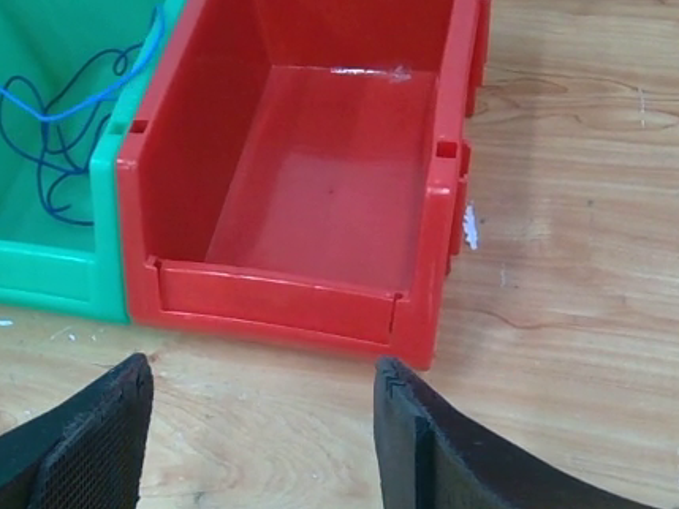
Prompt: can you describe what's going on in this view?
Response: a red plastic bin and a green one sit side by side on a wooden surface. the red bin looks empty, while the green one has thin blue cord in it. two dark gripper fingers reach in from the bottom of the view.

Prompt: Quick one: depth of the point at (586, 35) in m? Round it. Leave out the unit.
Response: 0.35

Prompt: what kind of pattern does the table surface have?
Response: it has a light brown wood grain pattern with some darker streaks.

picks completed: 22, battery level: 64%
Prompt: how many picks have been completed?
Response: 22 picks have been completed.

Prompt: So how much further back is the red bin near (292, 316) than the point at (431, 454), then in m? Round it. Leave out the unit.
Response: 0.16

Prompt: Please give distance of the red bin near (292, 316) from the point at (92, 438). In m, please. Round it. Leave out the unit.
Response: 0.15

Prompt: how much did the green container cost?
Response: can't tell from a photo.

